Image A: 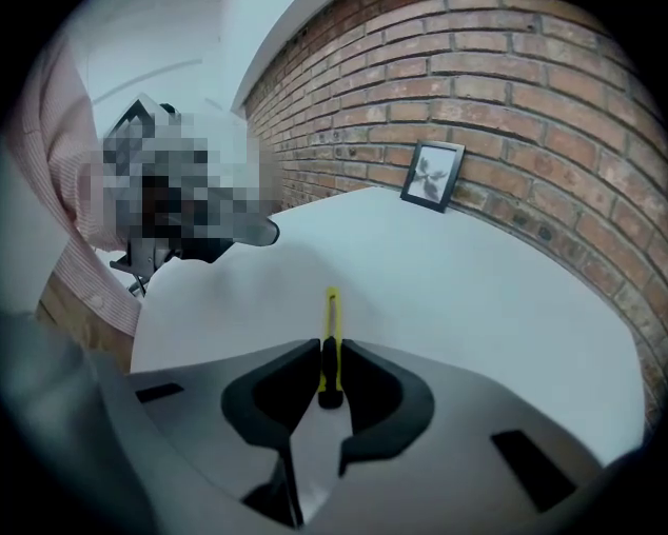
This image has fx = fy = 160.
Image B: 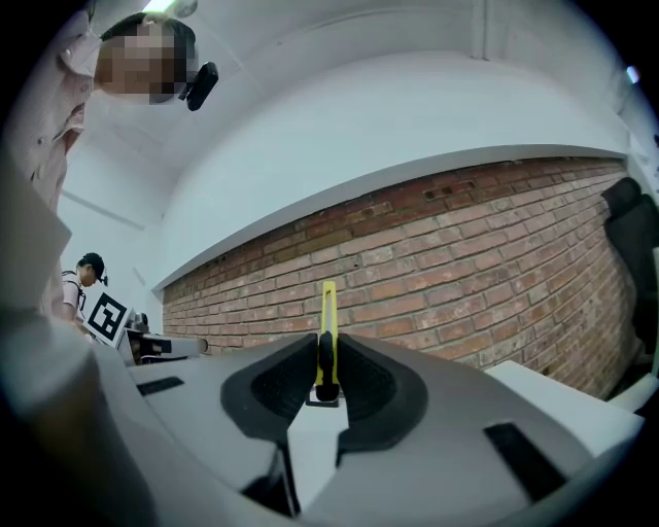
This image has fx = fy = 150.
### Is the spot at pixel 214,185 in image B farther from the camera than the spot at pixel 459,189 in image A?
Yes.

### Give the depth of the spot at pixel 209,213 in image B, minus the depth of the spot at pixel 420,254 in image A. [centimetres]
55.0

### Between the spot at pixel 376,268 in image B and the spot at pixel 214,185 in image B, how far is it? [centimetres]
111.8

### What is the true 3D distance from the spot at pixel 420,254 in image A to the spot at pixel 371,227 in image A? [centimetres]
9.3

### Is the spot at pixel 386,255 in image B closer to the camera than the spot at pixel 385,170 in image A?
No.

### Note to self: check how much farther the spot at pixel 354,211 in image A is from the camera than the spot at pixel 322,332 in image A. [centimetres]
17.5

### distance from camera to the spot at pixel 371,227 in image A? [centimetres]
25.5

